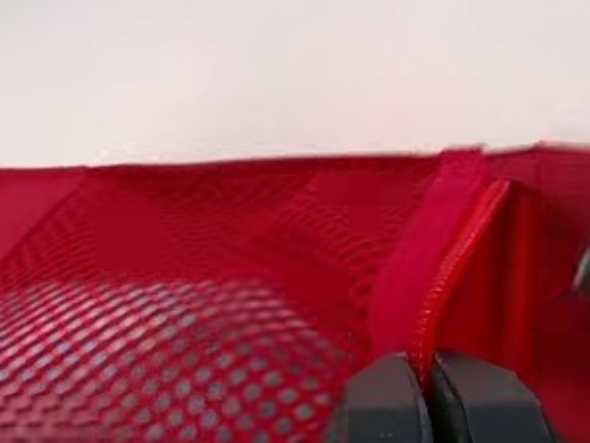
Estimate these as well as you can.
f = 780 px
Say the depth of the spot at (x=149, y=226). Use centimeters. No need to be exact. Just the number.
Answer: 19
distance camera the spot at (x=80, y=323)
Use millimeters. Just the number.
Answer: 159
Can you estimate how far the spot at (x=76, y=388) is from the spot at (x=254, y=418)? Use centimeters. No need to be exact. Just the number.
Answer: 4
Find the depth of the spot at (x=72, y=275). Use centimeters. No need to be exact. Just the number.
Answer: 18
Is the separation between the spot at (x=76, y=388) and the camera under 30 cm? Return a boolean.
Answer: true
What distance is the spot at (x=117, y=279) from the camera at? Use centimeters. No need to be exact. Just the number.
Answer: 17
